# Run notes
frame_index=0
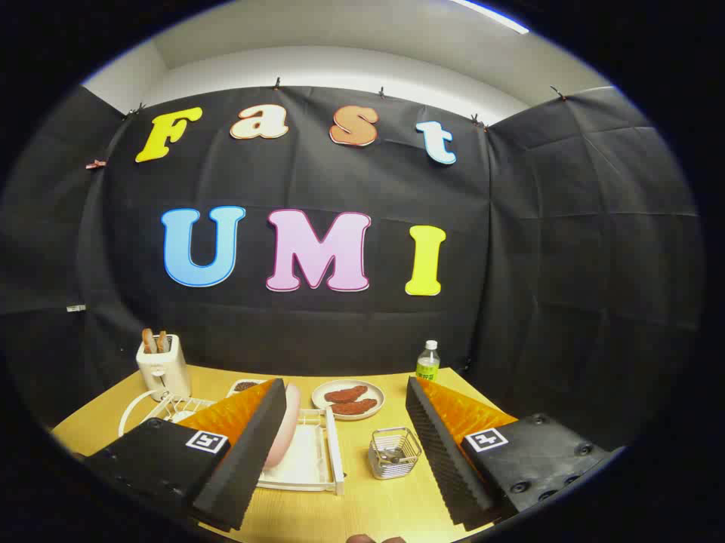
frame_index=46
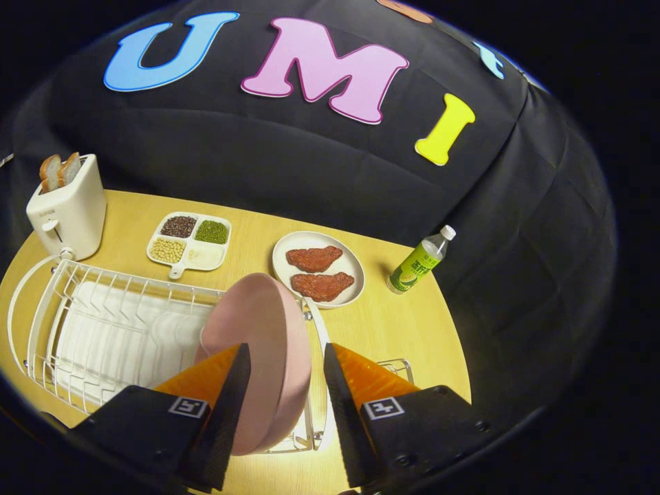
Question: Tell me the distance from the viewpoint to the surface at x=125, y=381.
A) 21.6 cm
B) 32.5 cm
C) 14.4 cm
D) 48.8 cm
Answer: C

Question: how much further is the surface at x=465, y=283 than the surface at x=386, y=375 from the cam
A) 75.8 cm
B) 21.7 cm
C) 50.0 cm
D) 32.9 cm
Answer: A

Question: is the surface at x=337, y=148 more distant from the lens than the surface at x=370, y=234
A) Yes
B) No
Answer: B

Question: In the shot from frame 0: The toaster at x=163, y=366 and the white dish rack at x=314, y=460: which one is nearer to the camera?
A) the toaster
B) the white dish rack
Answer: B

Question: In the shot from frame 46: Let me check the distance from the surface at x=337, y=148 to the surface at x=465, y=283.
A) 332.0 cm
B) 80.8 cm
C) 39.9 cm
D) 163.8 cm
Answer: B

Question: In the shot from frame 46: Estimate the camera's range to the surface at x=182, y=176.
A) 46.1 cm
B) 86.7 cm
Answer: A

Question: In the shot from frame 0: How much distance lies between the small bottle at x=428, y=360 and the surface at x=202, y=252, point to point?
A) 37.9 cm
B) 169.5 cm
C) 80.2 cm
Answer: C

